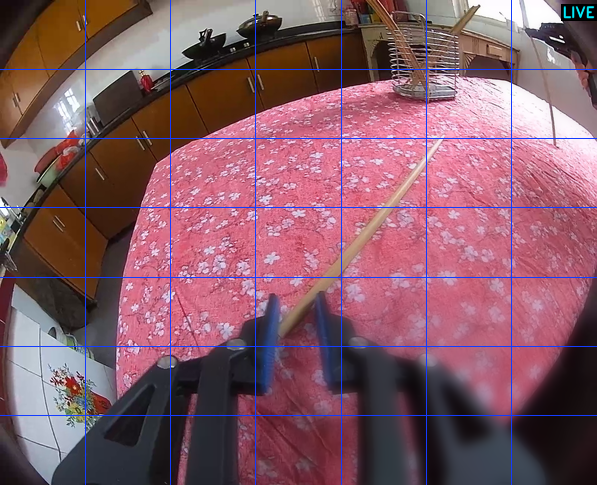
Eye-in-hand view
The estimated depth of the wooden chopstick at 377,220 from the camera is 155 millimeters.
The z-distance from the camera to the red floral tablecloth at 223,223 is 197 millimeters.
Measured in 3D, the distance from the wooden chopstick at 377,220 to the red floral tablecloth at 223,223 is 129 millimeters.
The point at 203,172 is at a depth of 272 millimeters.
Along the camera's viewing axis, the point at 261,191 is 213 millimeters out.
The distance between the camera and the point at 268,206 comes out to 196 millimeters.
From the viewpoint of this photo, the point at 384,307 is 120 millimeters away.
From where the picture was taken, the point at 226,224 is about 195 millimeters away.
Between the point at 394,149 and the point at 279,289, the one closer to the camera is the point at 279,289.
